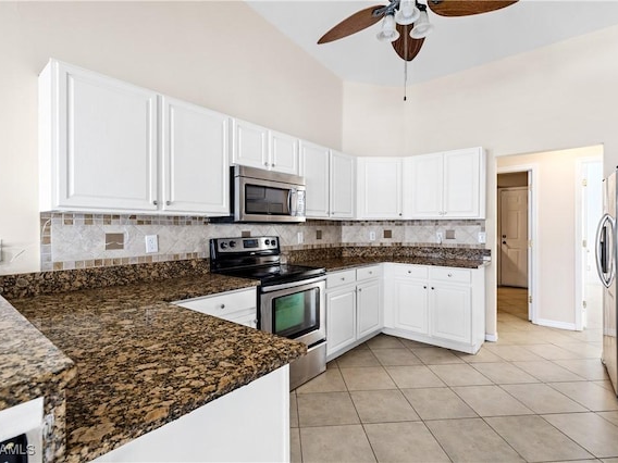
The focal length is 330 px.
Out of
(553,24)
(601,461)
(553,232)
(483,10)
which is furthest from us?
(553,232)

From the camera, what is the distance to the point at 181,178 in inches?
83.6

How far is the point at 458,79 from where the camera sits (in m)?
3.87

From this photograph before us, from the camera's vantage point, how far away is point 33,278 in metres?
1.76

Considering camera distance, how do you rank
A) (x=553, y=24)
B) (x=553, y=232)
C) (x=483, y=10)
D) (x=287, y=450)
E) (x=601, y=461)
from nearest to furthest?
(x=287, y=450) < (x=601, y=461) < (x=483, y=10) < (x=553, y=24) < (x=553, y=232)

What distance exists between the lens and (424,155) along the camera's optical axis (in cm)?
377

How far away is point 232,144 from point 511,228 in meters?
6.17

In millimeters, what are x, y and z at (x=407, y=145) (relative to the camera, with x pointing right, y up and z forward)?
(1270, 1117, 4231)

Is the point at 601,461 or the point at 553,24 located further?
the point at 553,24

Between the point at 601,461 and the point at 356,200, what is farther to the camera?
the point at 356,200

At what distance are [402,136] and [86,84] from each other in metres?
3.50

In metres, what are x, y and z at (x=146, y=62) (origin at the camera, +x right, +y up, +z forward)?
(-1.13, 1.18, 2.27)

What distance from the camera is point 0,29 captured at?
1701 millimetres

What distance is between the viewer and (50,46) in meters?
1.85

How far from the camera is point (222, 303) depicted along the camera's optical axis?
2.00 m

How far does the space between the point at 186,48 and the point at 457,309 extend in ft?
10.9

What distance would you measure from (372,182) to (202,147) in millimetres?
2220

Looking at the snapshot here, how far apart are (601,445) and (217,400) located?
7.66ft

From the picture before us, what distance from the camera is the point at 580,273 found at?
390 cm

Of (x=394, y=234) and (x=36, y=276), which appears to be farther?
(x=394, y=234)

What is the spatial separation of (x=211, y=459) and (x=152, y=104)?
191 centimetres

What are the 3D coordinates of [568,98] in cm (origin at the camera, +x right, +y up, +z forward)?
(255, 131, 323)

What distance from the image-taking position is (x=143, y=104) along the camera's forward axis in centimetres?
193
